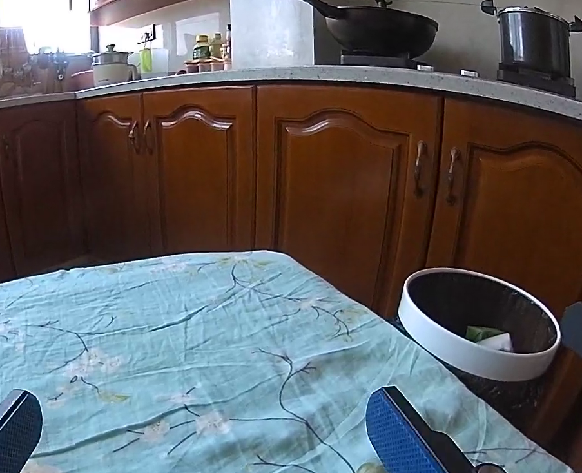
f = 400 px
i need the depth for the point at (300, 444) About 25 centimetres
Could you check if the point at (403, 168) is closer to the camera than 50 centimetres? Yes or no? No
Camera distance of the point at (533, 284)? About 70 centimetres
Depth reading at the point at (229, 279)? About 49 centimetres
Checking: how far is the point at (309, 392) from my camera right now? About 30 centimetres
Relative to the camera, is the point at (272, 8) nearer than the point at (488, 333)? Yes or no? No
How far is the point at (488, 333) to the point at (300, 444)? About 32 centimetres
